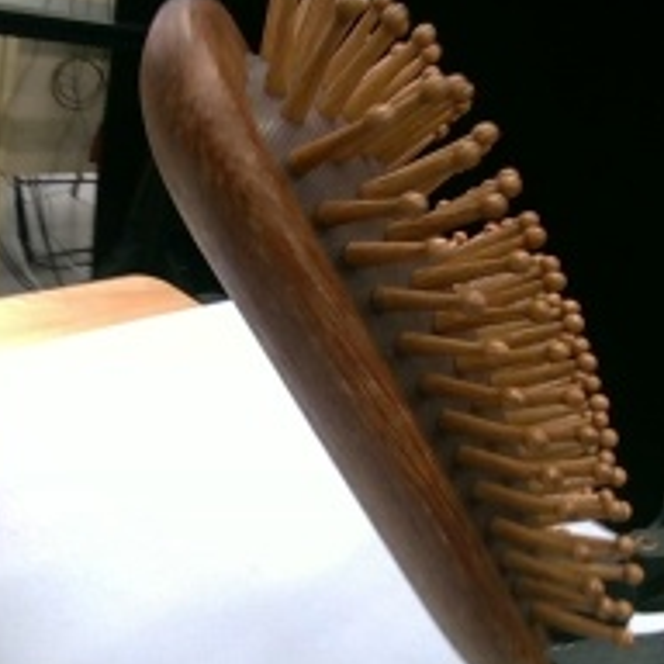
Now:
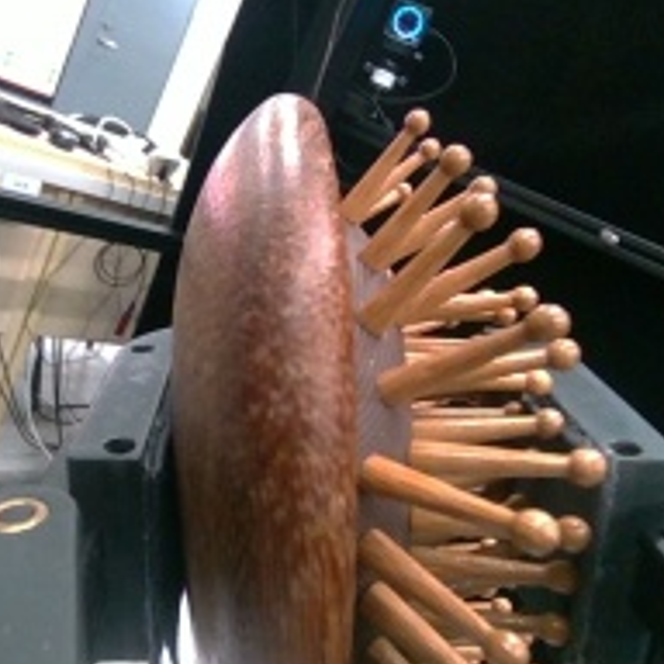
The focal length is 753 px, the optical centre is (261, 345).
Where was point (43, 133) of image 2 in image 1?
out of view
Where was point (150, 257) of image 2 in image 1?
[104, 70]
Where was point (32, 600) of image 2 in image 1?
on the gripper
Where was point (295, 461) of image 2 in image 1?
moved
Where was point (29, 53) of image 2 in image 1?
out of view
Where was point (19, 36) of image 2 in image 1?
out of view
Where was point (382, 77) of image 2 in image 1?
out of view
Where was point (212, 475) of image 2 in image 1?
on the gripper
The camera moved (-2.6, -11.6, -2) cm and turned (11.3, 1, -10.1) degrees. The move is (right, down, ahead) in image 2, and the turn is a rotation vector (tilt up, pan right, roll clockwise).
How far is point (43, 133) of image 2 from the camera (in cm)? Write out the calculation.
Match in image 1: out of view, so can't triangulate
Depth ≈ 155.6 cm
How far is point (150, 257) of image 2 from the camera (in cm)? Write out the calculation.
Match in image 1: (104, 70)
Lens distortion: small
Corrected for the turn = (104, 70) rotated by (-11.3, -1, 10.1) degrees = (134, 205)
Parallax in y = 205 - 257 = -52 px
Pixels from centre = 205 - 345 = -140 px
Depth = (focal length × move down - pixels from centre × move ahead) / parallax = (753 × (-11.6) - (-140) × (-2)) / (-52) = (-8734.8 - 280) / (-52) = -9014.8 / (-52) = 173.4 cm
